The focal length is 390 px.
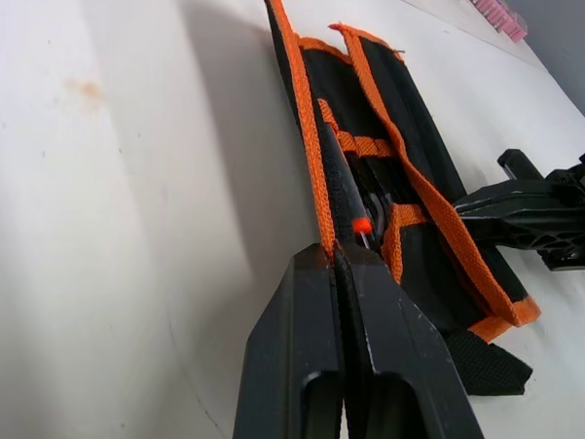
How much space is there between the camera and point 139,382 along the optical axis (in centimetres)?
8.8

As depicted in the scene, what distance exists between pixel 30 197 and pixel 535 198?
0.21 metres

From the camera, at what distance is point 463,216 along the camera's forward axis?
17.9 cm

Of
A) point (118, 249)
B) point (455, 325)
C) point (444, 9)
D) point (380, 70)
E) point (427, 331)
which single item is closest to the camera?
point (427, 331)

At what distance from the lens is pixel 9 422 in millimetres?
74

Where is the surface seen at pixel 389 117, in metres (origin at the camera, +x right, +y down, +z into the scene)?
(0.048, -0.051, 0.190)

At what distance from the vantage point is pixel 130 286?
98 millimetres

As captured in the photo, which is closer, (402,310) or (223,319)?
(402,310)

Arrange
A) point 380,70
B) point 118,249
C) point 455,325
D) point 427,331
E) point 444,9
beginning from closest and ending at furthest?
point 427,331, point 118,249, point 455,325, point 380,70, point 444,9

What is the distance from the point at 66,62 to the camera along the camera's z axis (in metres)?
0.12

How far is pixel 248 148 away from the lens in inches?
5.79

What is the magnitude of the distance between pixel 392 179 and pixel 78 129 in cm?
12.5

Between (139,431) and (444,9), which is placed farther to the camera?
(444,9)

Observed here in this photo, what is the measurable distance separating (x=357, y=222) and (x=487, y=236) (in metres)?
0.10

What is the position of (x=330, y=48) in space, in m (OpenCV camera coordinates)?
(0.020, -0.089, 0.198)

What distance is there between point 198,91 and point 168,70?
0.01 meters

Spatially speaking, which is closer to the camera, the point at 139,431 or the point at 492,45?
the point at 139,431

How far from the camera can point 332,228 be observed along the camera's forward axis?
104mm

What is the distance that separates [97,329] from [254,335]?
0.148 feet

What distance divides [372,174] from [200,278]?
9.2cm

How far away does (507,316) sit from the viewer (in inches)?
6.45

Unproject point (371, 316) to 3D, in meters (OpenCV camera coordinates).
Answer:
(0.013, 0.017, 0.066)

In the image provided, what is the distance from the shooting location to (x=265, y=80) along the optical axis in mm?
178
